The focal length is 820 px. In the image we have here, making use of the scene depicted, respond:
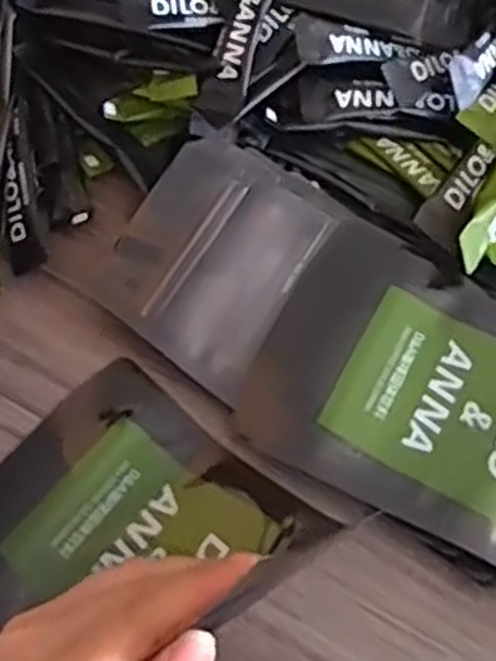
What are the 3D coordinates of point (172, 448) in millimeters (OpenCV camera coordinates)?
(-34, 52, 375)

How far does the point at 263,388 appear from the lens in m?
0.382

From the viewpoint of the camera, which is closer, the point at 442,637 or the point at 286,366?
the point at 442,637

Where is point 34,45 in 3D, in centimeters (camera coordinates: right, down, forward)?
(-11.6, -15.5, 42.5)

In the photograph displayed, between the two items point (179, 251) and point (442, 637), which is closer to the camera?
point (442, 637)

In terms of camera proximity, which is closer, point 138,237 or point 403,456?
point 403,456

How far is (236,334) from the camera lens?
39.0cm

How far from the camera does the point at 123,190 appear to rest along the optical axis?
434mm

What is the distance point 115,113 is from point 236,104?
66mm

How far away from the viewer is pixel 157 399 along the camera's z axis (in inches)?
15.22

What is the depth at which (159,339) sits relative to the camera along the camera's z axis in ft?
1.248

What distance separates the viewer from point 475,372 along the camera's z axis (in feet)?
1.251

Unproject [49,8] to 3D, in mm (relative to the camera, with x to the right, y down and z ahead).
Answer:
(-105, -169, 408)

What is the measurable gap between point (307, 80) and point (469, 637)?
26.6cm

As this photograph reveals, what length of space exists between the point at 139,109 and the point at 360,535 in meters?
0.242

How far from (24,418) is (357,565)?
16.1 centimetres

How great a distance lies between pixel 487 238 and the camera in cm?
39.4

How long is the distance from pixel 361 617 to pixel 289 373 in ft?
0.345

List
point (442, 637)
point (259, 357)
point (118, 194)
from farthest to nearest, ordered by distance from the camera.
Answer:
point (118, 194) → point (259, 357) → point (442, 637)

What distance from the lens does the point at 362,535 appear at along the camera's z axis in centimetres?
36.2

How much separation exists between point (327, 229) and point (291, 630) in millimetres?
182

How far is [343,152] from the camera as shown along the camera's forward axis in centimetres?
43.3

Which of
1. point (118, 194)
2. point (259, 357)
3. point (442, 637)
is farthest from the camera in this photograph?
point (118, 194)
